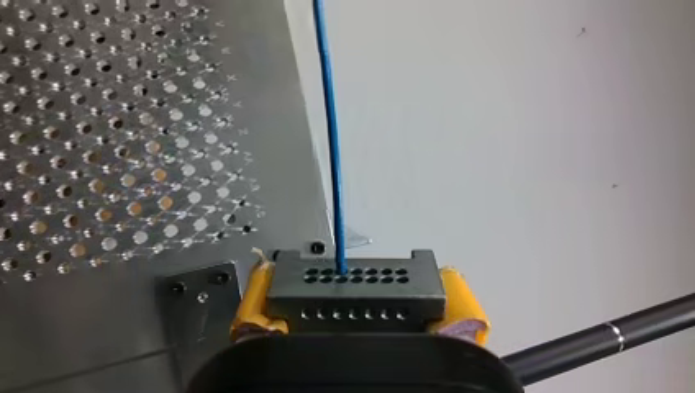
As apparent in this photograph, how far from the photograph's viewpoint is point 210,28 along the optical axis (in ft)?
1.182

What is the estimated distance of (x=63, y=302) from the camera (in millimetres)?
326

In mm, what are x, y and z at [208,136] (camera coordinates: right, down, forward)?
(-102, -53, 357)

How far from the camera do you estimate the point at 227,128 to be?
359 millimetres

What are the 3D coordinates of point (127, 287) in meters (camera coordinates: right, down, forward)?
(-0.151, 0.052, 0.336)

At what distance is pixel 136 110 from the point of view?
0.344 meters

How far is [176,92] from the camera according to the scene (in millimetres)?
352

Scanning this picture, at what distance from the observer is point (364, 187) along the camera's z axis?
421mm

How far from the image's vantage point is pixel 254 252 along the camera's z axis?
0.358 m

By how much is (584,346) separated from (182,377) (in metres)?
0.354

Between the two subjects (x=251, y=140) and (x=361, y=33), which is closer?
(x=251, y=140)

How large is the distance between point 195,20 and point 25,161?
0.150 m

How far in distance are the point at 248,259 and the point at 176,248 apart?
0.050 m

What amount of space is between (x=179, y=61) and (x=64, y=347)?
0.209 meters

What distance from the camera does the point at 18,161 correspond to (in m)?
0.324

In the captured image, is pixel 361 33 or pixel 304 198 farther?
pixel 361 33

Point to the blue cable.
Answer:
(333, 140)
